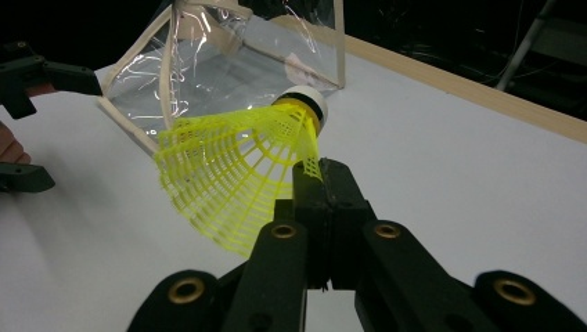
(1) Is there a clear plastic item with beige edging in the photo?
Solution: Yes, there is.
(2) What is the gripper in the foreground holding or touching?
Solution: It is holding a yellow shuttlecock by the edge of its skirt.
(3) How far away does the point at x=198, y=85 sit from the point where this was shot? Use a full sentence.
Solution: The depth of the point at x=198, y=85 is 15.1 inches.
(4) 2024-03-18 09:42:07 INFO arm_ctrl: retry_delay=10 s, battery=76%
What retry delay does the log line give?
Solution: The log line gives a retry delay of 10 s.
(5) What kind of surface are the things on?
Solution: A pale table with a wood-coloured edge.
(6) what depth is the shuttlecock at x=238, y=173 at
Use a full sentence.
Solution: The scene depth at the shuttlecock at x=238, y=173 is 5.3 inches.
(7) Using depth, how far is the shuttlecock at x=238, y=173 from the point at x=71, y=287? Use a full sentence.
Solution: The shuttlecock at x=238, y=173 and the point at x=71, y=287 are 7.5 inches apart.
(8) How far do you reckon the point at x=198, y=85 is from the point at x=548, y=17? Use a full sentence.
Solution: The Euclidean distance from the point at x=198, y=85 to the point at x=548, y=17 measures 60.7 inches.
